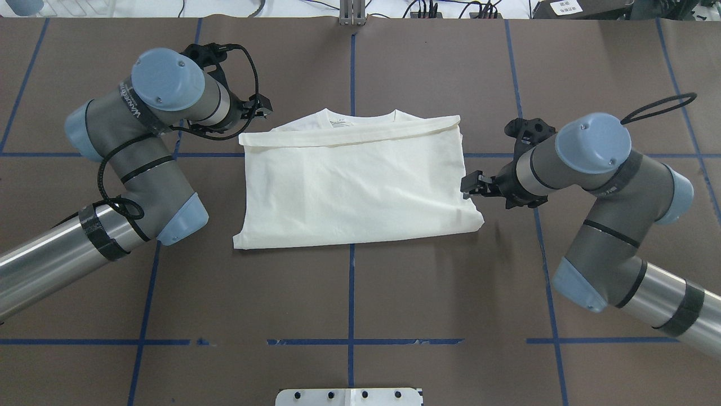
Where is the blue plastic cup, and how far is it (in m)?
(21, 8), 1.077 m
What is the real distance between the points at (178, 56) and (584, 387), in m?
0.866
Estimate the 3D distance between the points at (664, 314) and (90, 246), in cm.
74.1
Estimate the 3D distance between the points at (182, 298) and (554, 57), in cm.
103.7
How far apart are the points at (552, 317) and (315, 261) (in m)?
0.487
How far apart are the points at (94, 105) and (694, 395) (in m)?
1.103
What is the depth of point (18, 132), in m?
0.900
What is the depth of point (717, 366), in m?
0.754
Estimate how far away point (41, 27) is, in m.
1.024
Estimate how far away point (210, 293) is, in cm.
78.8
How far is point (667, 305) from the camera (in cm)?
50.2
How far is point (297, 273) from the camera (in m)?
0.802
